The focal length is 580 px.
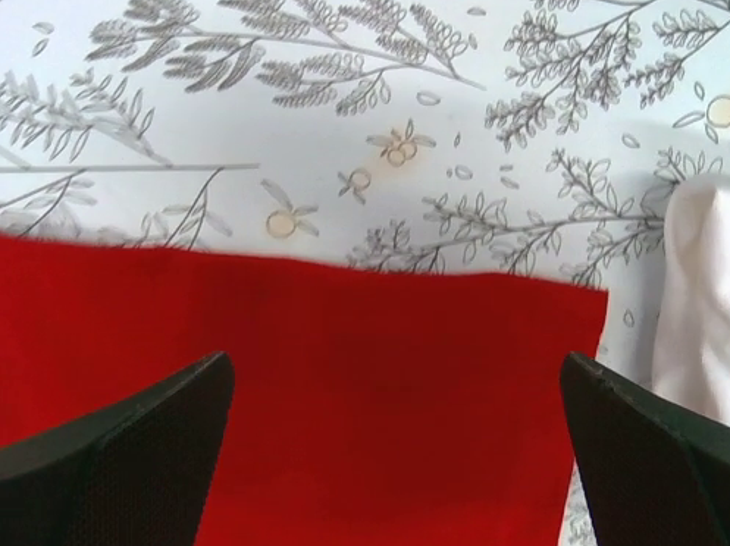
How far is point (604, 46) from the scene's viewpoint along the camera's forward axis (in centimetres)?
16.3

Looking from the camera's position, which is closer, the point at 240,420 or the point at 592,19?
the point at 592,19

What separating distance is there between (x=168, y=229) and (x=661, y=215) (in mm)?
150

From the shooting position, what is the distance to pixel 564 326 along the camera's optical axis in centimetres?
17.8

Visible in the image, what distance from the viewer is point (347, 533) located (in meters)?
0.194

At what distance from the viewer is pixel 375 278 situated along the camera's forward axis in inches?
7.06

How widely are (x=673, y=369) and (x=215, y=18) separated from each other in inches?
6.48

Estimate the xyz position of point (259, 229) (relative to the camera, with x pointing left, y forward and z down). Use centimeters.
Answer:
(3.2, 17.9, -1.3)

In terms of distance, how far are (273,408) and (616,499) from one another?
0.369 feet

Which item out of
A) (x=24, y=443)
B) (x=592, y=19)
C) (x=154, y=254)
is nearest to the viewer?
(x=24, y=443)

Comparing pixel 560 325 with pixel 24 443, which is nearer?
pixel 24 443

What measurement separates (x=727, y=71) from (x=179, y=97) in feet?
0.523

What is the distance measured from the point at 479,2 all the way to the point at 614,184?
0.066 meters

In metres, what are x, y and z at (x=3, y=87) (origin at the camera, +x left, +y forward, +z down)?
(0.105, 0.175, -0.054)

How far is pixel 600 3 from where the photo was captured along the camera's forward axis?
0.528 ft

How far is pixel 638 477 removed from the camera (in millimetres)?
97

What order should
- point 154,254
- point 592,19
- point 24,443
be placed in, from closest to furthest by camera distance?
point 24,443
point 592,19
point 154,254

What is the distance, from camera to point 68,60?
0.173 metres

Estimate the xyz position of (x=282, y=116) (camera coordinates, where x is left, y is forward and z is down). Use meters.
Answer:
(0.024, 0.172, -0.046)

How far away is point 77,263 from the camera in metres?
0.183

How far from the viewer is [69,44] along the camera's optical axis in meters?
0.172

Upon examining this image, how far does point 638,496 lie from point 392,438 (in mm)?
100
